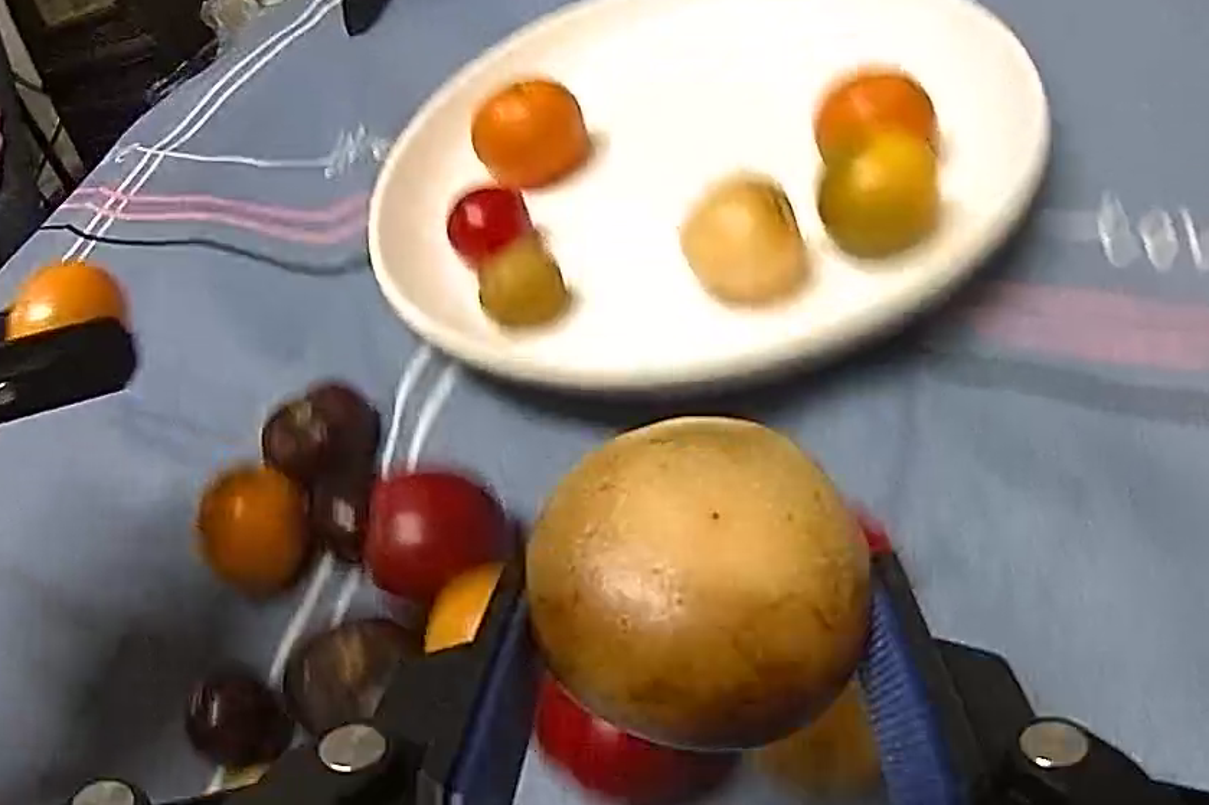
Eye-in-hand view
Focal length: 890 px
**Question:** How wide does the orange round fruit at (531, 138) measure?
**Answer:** approx. 4.5 centimeters

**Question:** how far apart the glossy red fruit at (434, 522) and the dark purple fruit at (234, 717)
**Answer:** approx. 8.0 centimeters

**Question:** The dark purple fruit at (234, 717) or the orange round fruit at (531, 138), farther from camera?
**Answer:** the orange round fruit

